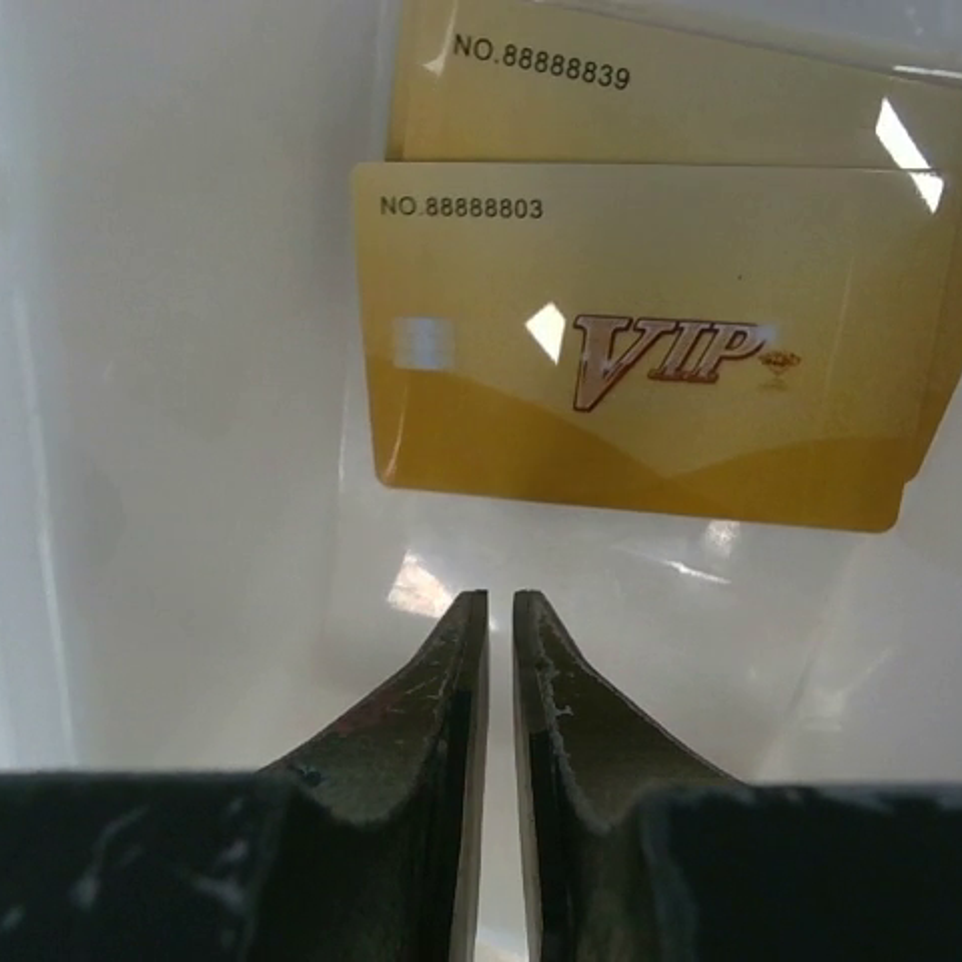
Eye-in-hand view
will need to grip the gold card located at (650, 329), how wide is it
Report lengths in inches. About 1.9 in.
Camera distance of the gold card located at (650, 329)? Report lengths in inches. About 4.6 in.
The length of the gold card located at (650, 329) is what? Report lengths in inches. About 3.1 in.
